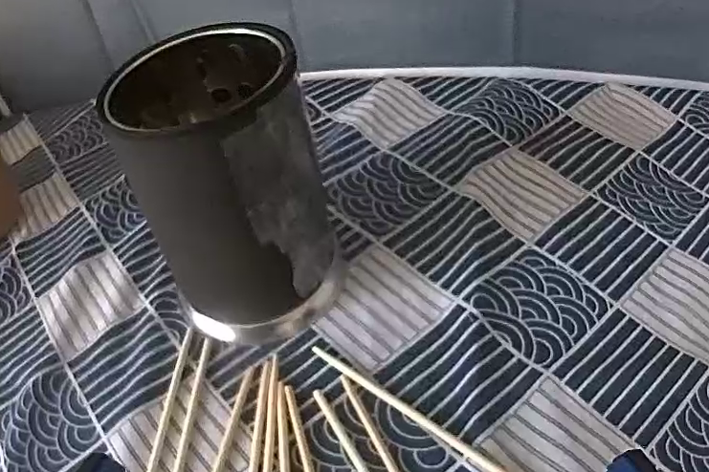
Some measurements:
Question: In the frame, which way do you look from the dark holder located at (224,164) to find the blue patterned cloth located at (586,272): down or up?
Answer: Down.

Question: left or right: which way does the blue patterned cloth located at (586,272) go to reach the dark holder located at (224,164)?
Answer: Left.

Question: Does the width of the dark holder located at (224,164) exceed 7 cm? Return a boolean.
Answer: True

